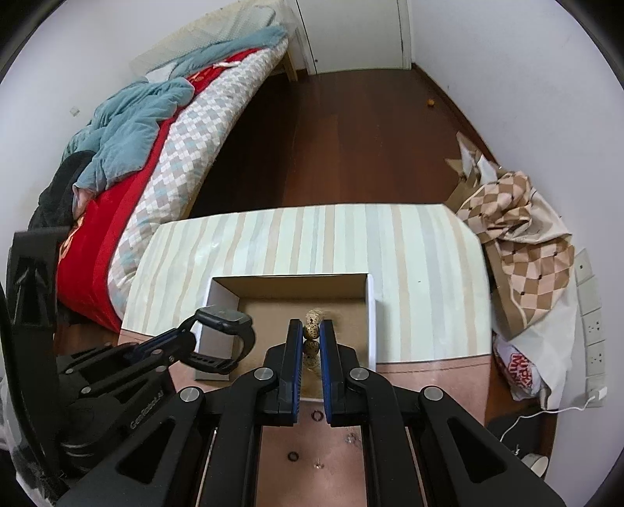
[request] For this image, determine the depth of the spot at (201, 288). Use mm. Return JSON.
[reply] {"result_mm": 333}
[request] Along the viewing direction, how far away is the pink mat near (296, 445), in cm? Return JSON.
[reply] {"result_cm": 21.7}
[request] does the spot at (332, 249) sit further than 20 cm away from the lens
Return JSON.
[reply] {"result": true}
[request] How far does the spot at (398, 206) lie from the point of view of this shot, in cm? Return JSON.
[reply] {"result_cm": 32.4}
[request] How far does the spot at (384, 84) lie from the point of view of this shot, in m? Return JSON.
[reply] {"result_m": 1.343}
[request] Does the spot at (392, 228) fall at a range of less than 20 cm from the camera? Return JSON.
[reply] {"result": false}
